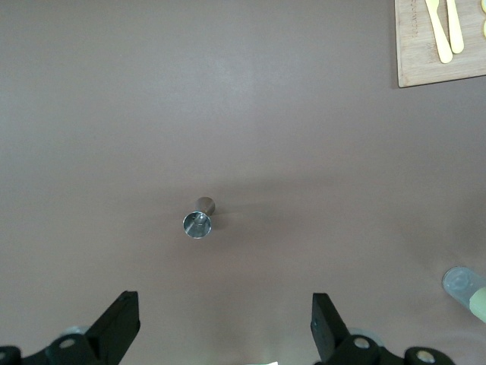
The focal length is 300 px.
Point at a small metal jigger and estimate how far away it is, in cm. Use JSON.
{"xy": [196, 223], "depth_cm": 50.4}
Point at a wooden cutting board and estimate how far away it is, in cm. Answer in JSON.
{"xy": [421, 68], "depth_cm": 54.7}
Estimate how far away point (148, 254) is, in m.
0.63
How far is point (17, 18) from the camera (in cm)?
52.1
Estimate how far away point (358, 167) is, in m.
0.60
